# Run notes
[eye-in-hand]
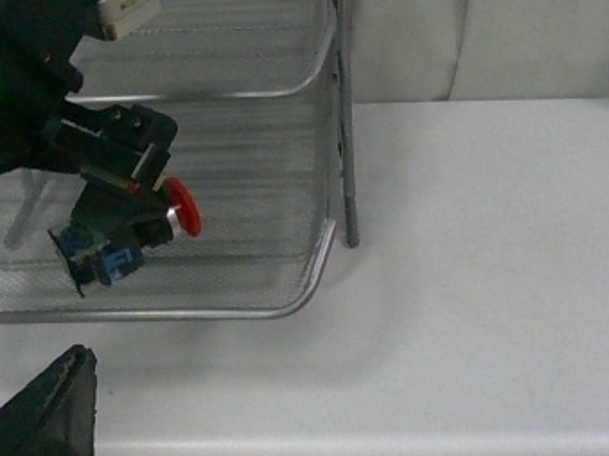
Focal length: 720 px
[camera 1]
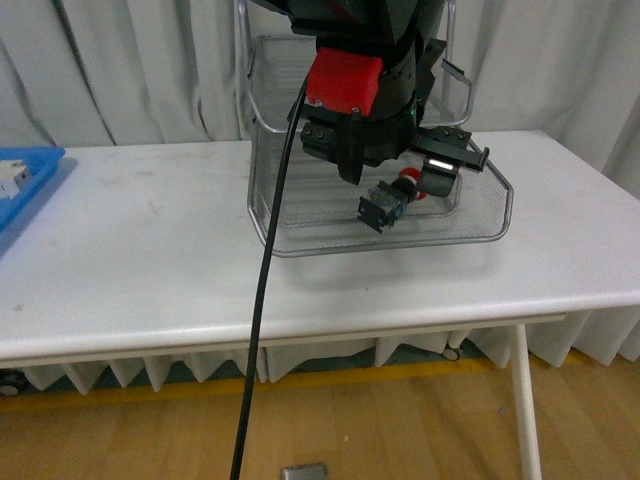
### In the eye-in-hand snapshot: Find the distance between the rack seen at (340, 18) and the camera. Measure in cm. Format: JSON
{"answer_cm": 47.8}

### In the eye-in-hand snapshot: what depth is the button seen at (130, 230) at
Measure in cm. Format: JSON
{"answer_cm": 36.6}

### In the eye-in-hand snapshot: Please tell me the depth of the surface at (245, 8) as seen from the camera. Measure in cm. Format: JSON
{"answer_cm": 64.5}

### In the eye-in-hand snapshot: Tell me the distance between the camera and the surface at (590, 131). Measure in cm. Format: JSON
{"answer_cm": 72.1}

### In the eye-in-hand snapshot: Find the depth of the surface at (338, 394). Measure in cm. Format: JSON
{"answer_cm": 44.2}

